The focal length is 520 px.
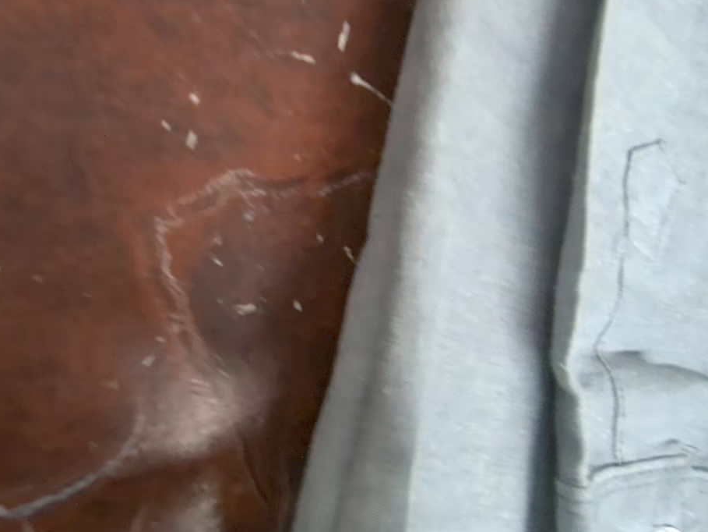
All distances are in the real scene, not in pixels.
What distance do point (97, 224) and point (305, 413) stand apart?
0.063m

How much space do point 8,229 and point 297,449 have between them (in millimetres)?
77

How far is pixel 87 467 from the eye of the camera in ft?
0.306

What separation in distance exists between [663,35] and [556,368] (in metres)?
0.094

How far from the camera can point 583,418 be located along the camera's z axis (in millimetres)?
154

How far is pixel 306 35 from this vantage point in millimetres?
117

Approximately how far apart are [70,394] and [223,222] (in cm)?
4.4

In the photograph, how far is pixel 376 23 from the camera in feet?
0.420

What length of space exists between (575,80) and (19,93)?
5.27 inches

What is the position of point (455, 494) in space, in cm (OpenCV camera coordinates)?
(2.4, 5.4, 13.7)

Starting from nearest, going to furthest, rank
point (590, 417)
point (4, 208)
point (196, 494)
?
point (4, 208) → point (196, 494) → point (590, 417)

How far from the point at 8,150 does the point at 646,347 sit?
0.189m

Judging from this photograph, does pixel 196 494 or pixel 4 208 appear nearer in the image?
pixel 4 208

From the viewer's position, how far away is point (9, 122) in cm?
8.2

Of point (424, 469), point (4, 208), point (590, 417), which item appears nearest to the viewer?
point (4, 208)

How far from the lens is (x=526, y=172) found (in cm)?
14.4

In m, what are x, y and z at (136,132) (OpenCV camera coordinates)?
(-0.042, -0.024, 0.095)

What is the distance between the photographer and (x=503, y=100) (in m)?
0.138

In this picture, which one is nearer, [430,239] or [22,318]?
[22,318]

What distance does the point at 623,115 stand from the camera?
0.162 metres

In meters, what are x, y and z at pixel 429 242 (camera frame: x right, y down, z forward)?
(0.016, -0.005, 0.124)

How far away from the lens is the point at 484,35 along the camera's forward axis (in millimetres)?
133
